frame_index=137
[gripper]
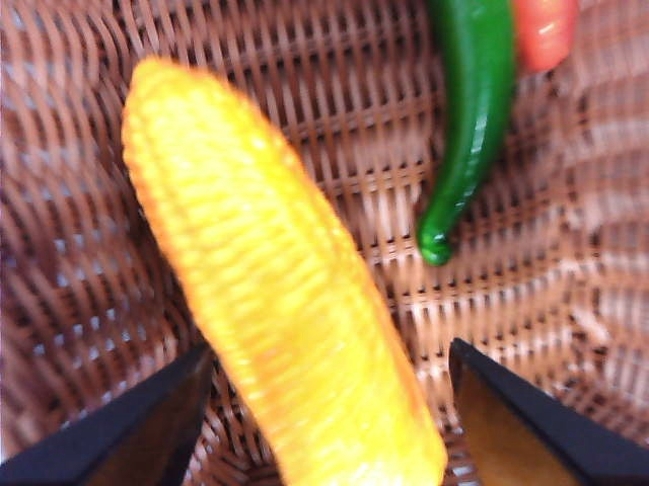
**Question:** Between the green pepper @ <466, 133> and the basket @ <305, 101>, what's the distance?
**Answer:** 5.2 cm

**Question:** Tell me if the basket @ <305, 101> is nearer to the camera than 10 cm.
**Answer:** no

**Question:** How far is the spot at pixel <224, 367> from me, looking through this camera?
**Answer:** 11.6 cm

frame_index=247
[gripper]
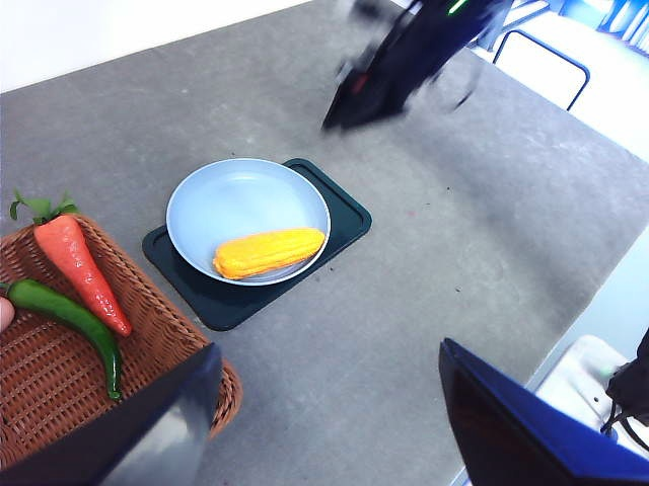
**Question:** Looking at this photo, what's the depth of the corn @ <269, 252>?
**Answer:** 54.4 cm

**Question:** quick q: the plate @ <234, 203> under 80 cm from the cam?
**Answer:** yes

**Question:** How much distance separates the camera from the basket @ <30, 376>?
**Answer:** 44.3 cm

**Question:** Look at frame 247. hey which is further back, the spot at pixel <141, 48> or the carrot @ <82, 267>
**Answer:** the spot at pixel <141, 48>

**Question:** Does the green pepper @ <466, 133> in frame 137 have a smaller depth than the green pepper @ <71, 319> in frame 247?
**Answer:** yes

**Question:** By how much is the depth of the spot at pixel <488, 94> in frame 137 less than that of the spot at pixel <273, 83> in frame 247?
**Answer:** 68.6 cm

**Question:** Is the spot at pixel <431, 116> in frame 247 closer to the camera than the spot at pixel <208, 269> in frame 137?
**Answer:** no

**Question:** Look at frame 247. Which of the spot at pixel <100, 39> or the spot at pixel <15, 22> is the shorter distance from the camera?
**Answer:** the spot at pixel <15, 22>

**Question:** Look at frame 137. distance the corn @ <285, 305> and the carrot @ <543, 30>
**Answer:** 10.7 cm

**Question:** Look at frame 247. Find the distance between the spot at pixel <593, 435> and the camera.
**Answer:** 7.6 cm

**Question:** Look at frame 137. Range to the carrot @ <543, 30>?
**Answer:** 13.3 cm

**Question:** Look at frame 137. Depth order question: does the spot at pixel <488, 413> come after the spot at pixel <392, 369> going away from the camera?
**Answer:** no

